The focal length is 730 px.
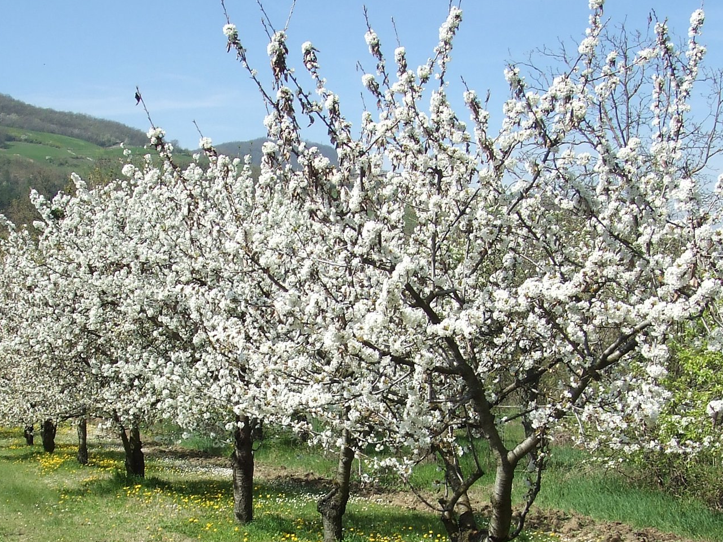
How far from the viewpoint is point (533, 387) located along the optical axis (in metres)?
7.51

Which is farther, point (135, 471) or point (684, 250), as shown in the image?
point (135, 471)

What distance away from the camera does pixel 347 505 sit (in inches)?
552

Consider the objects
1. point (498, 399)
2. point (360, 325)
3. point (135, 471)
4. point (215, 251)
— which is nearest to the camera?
point (360, 325)

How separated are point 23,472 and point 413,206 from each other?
638 inches

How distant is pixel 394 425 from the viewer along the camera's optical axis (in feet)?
20.6

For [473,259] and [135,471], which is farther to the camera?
[135,471]

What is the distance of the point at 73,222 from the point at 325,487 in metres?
8.46

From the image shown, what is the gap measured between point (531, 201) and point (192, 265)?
514 cm

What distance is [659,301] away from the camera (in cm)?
541

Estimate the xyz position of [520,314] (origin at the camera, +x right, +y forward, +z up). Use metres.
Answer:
(1.43, 6.81, -0.40)

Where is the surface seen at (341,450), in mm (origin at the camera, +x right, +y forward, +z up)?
(-278, 9995, -2472)

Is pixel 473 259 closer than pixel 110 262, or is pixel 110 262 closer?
pixel 473 259

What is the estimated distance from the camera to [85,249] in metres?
14.8

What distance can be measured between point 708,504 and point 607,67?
9.12 meters

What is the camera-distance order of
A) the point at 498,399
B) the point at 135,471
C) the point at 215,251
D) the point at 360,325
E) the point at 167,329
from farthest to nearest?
the point at 135,471 > the point at 167,329 > the point at 215,251 > the point at 498,399 > the point at 360,325

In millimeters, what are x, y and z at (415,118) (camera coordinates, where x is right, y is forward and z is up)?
(440, 6293, 1273)

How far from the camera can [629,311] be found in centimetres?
553

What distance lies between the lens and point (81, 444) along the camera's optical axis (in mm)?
19736

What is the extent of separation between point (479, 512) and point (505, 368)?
628 cm

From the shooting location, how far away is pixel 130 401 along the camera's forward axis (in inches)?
552

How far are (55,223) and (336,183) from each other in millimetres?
12778

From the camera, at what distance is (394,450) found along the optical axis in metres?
8.05
